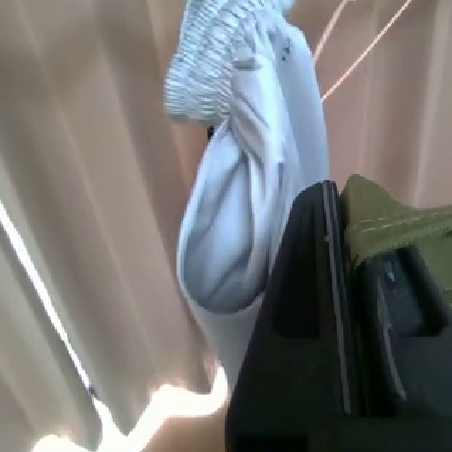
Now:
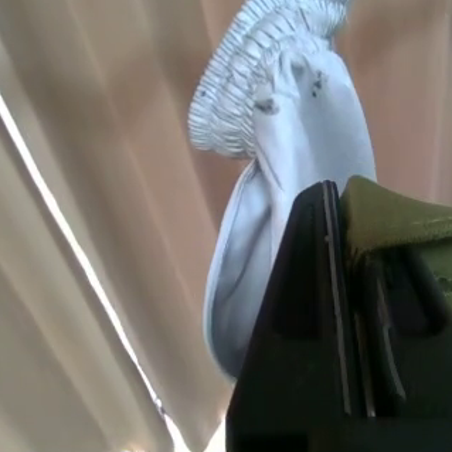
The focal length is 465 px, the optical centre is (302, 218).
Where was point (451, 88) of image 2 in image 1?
[376, 79]
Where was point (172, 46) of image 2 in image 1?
[111, 18]
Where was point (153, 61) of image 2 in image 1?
[92, 32]
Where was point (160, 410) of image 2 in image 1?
[89, 389]
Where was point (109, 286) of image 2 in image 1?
[39, 258]
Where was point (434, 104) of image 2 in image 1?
[361, 93]
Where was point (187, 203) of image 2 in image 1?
[122, 176]
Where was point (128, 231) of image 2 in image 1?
[60, 202]
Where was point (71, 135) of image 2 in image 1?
[3, 100]
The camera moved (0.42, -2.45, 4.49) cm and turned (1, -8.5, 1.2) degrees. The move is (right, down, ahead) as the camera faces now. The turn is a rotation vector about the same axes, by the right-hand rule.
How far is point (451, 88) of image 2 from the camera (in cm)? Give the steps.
In image 1: (376, 79)
Lens distortion: small
With the camera's turn undone = (376, 79) rotated by (-1, 8.5, -1.2) degrees = (445, 81)
Parallax in y = 81 − 88 = -7 px, too small to triangulate
Estimated depth ≈ 75.3 cm
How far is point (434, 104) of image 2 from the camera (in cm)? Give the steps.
In image 1: (361, 93)
Lens distortion: small
With the camera's turn undone = (361, 93) rotated by (-1, 8.5, -1.2) degrees = (430, 96)
Parallax in y = 96 − 104 = -8 px, too small to triangulate
Estimated depth ≈ 76.1 cm
